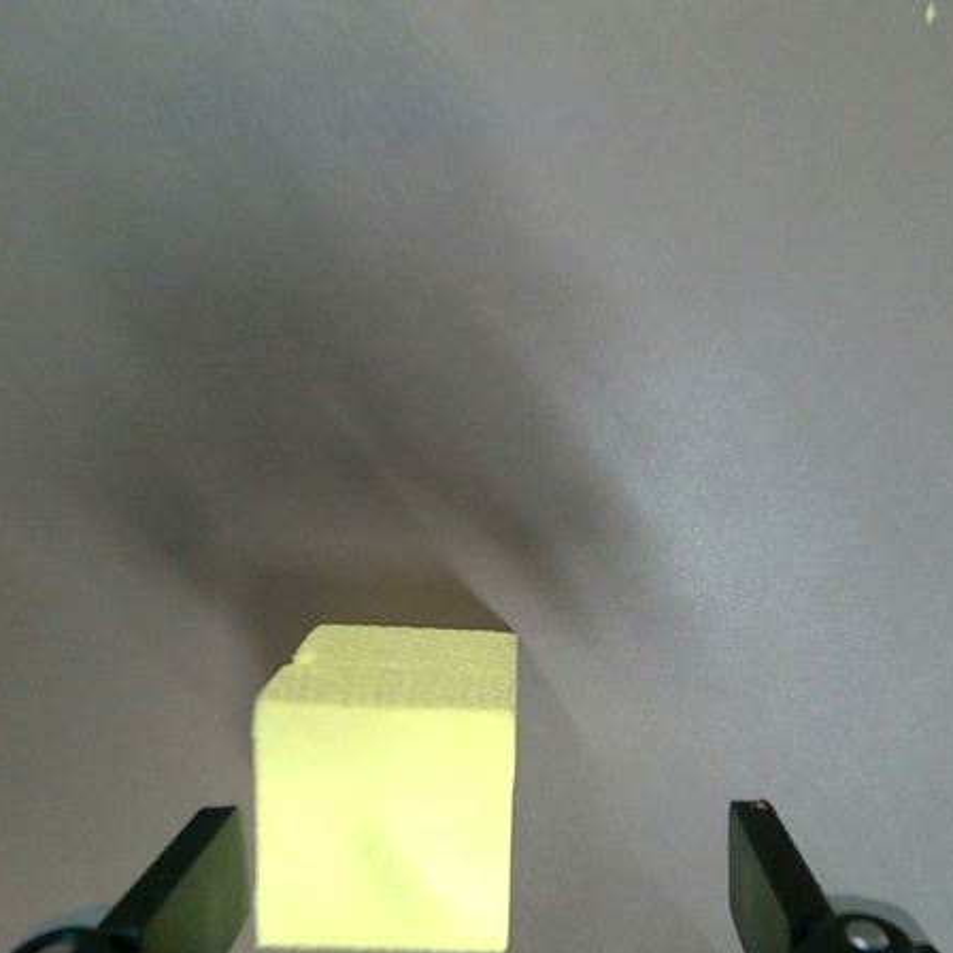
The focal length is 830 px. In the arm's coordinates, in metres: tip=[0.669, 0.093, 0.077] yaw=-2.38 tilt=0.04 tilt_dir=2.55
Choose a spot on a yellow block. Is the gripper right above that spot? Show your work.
Yellow block: pixel (383, 786)
Spot straight below the gripper: (493, 769)
Offset right in the picture ≈ -0.024 m
Offset up in the picture ≈ -0.003 m
Picture right, in the arm's axes = (cos(yaw), sin(yaw)) = (cos(-2.38), sin(-2.38)) = (-0.724, -0.690)
Picture up, in the arm's axes = (-sin(yaw), cos(yaw)) = (0.690, -0.724)
Move = offset right · picture right + offset up · picture up = -0.024 · (-0.724, -0.690) + (-0.003) · (0.690, -0.724) = (0.015, 0.019) m
Goal = tip + move = (0.669, 0.093) + (0.015, 0.019) = (0.684, 0.112) m
Distance to move = √(0.015² + 0.019²) = 0.024 m
Lined up (within 0.02 m)? 0.024 ≥ 0.02, so no
